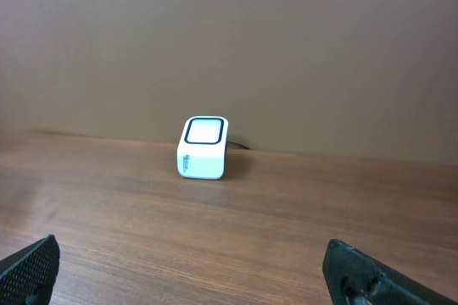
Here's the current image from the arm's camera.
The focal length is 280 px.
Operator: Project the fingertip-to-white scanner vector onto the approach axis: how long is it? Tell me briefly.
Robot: The white scanner: 43 centimetres.
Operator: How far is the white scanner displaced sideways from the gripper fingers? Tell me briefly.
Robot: From here, 2 centimetres right.
